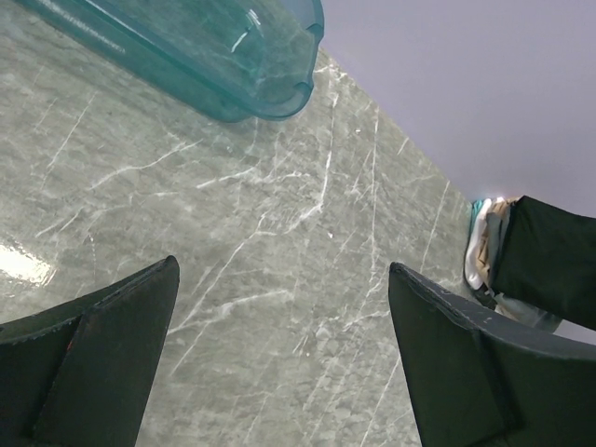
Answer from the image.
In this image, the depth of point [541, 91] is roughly 53.8 cm.
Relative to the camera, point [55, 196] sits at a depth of 29.9 cm.
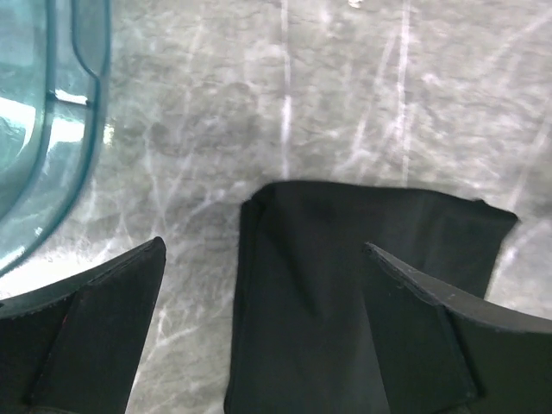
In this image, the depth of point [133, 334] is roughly 11.7 cm.
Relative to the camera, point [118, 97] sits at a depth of 19.4 cm.
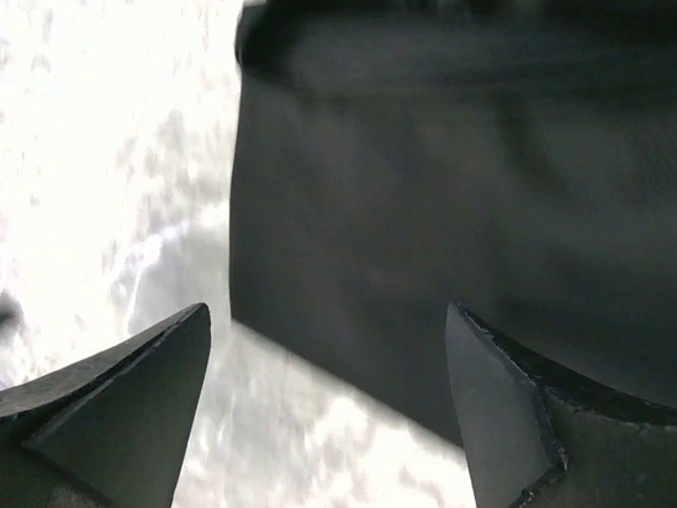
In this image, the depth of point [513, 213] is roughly 16.8 cm.
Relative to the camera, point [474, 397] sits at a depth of 11.2 cm.
